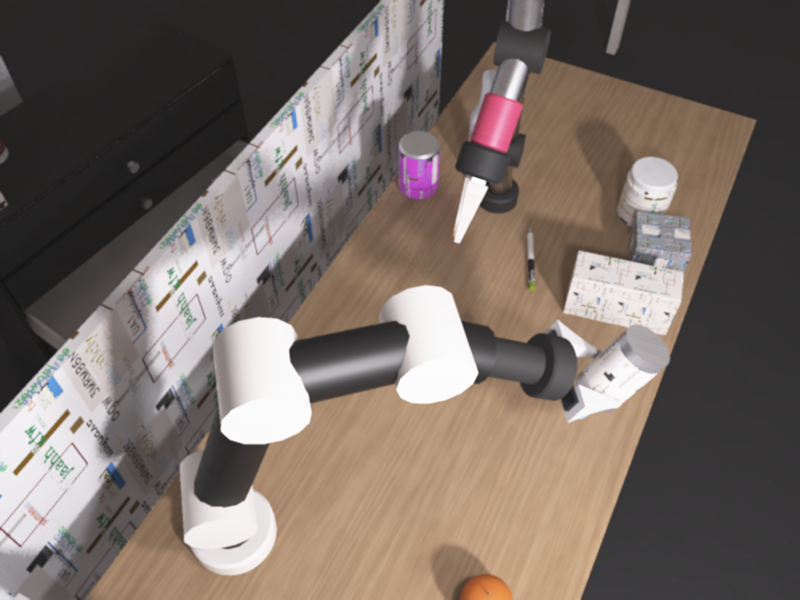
Could you figure out which of the jar near (647, 189) and the spot at pixel (401, 333) is farther away?
The jar near (647, 189)
distance from camera to the box near (660, 241), in m?
About 1.34 metres
how far away is the pen near (531, 261) from the camera in this shot
Report lengths in m.
About 1.39 metres
